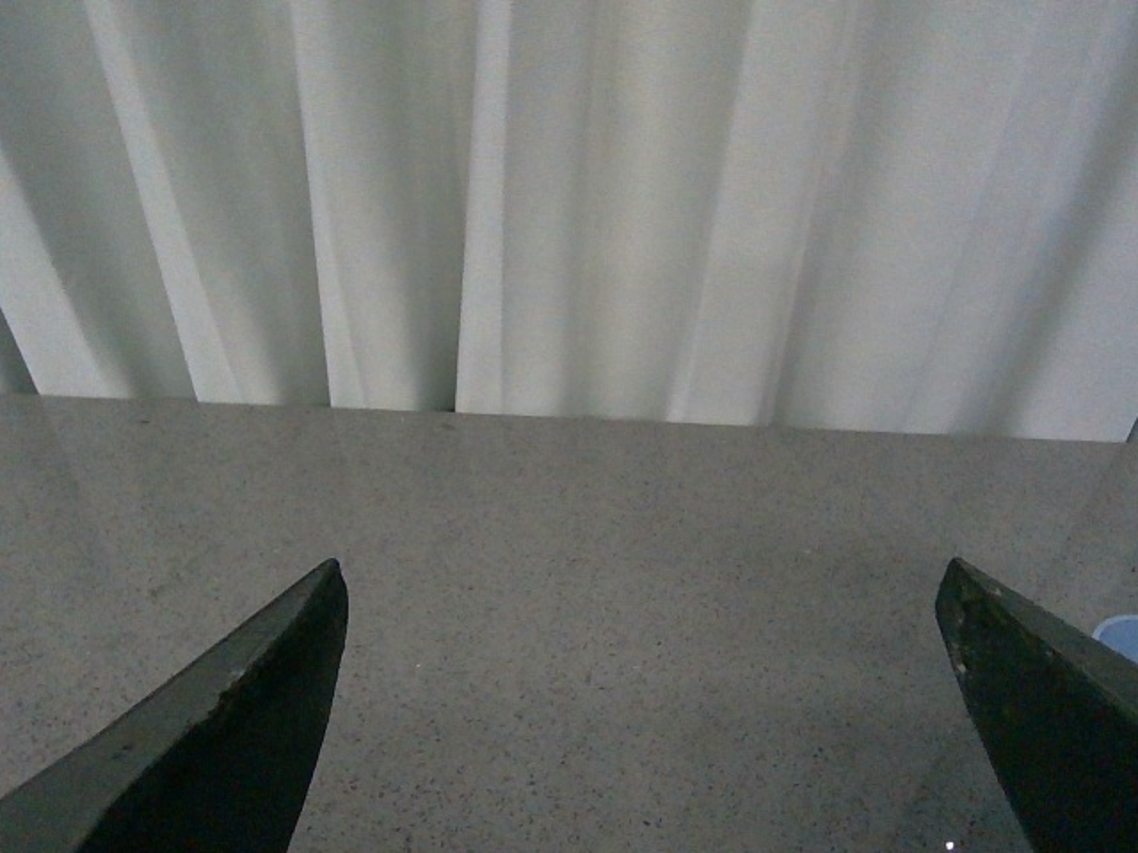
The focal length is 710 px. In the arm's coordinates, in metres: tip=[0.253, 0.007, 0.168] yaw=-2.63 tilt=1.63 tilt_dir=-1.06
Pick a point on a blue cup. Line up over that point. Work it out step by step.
Blue cup: pixel (1121, 633)
Going straight down, the gripper lands: below the image
Gap right in the image ~ 0.271 m
Gap up in the image ~ 0.184 m
Image right, in the arm's axes = (cos(yaw), sin(yaw)) = (cos(-2.63), sin(-2.63)) = (-0.872, -0.490)
Image up, in the arm's axes = (-sin(yaw), cos(yaw)) = (0.490, -0.872)
Move = gap right * image right + gap up * image up = 0.271 * (-0.872, -0.490) + 0.184 * (0.490, -0.872) = (-0.146, -0.293) m
New position = tip + move = (0.253, 0.007) + (-0.146, -0.293) = (0.107, -0.286) m
Length of the move = sqrt((-0.146)**2 + (-0.293)**2) = 0.327 m
Already lined up (within 0.02 m)? 0.327 >= 0.02, so no
